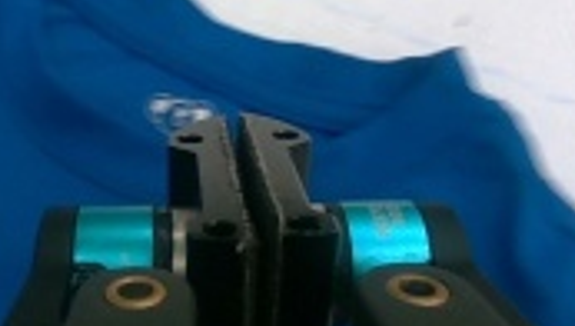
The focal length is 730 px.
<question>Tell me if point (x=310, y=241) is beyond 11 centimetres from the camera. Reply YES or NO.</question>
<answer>NO</answer>
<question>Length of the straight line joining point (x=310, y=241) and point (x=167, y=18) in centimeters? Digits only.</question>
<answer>12.9</answer>
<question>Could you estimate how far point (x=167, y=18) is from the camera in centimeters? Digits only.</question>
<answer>19.9</answer>
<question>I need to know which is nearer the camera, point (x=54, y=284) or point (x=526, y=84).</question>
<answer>point (x=54, y=284)</answer>
